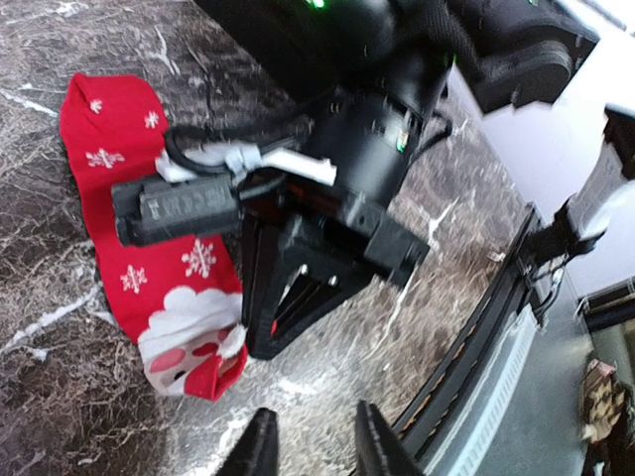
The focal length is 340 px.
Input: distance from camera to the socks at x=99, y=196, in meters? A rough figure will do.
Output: 0.18 m.
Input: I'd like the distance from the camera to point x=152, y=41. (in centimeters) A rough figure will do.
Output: 25 cm.
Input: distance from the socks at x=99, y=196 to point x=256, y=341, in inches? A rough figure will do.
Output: 5 in.
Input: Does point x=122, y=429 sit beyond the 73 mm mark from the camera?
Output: Yes.
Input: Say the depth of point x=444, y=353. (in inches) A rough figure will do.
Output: 12 in.
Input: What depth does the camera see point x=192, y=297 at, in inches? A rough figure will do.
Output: 7 in.
